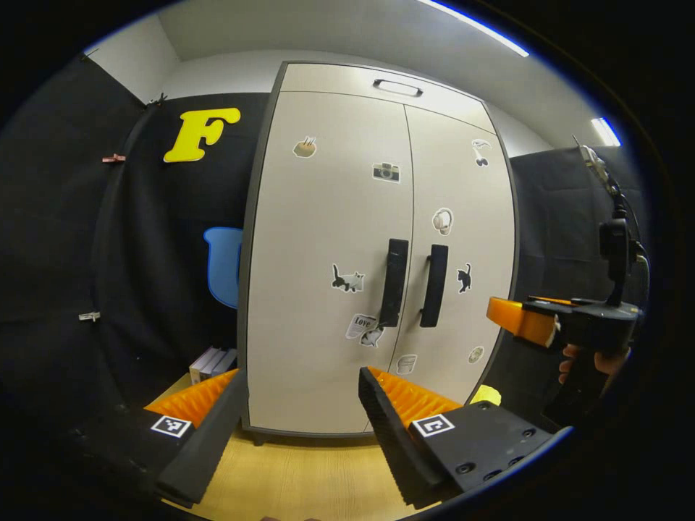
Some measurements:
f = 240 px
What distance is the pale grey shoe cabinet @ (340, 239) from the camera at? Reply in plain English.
The distance from the camera to the pale grey shoe cabinet @ (340, 239) is 14.0 inches.
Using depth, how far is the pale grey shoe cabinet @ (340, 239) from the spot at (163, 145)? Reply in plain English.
In the real scene, the pale grey shoe cabinet @ (340, 239) and the spot at (163, 145) are separated by 33.9 inches, point to point.
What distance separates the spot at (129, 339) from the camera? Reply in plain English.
From the viewpoint of this photo, the spot at (129, 339) is 21.4 inches away.
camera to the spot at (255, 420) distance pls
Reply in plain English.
The range from the camera to the spot at (255, 420) is 13.8 inches.
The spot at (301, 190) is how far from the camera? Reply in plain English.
The estimated depth of the spot at (301, 190) from the camera is 13.6 inches.
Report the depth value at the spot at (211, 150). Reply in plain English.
The estimated depth of the spot at (211, 150) from the camera is 26.2 inches.
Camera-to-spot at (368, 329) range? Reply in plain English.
The range from the camera to the spot at (368, 329) is 14.4 inches.
